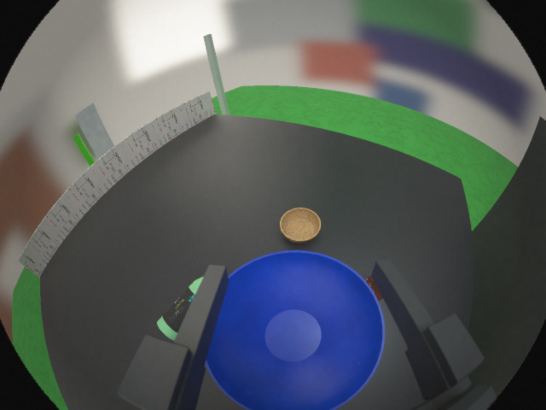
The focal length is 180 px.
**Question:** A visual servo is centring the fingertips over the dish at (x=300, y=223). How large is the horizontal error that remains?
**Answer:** Approx. 149 millimetres.

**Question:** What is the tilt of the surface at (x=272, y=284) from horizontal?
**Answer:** Approx. 45 degrees.

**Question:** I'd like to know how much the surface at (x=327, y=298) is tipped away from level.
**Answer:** Approx. 43 degrees.

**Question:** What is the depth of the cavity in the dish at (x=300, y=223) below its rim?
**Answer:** Approx. 19 millimetres.

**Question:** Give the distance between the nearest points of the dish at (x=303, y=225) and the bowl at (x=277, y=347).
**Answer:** Approx. 61 millimetres.

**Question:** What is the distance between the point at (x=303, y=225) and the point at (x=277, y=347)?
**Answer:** Approx. 215 millimetres.

